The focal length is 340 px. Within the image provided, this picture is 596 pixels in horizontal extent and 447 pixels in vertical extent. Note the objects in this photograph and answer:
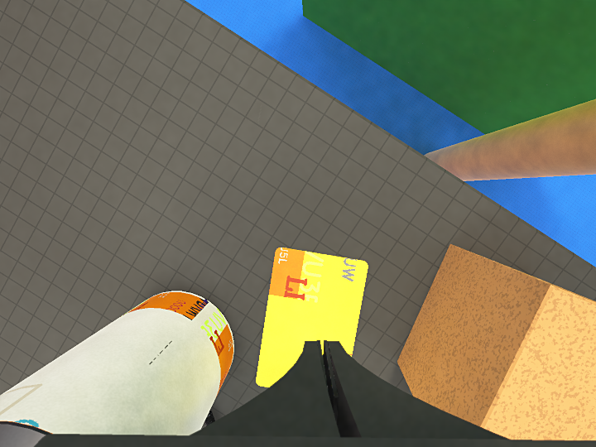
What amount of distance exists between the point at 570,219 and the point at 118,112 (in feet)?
3.963

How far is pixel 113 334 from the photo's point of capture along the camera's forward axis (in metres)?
0.139

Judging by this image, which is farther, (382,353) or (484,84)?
(484,84)

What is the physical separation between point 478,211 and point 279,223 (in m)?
0.112

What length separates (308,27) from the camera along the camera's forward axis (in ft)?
3.227

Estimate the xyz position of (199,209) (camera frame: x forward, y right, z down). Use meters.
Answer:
(0.198, -0.057, -0.008)

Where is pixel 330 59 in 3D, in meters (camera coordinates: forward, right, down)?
(0.989, 0.095, -0.476)

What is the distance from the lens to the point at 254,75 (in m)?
0.189

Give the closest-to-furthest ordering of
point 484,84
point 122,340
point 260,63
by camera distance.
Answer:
point 122,340 → point 260,63 → point 484,84

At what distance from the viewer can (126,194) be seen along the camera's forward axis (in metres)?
0.200

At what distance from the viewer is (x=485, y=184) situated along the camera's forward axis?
3.285 ft

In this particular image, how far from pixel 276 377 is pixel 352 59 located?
0.979 metres

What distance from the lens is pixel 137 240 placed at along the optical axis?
202 mm

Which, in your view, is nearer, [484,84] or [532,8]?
[532,8]

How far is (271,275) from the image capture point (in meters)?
0.200

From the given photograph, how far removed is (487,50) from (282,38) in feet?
1.869

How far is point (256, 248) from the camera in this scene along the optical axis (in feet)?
0.653

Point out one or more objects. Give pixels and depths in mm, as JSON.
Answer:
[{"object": "box", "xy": [504, 351], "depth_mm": 118}, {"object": "can", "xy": [128, 376], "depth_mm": 117}, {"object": "card", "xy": [309, 307], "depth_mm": 200}]
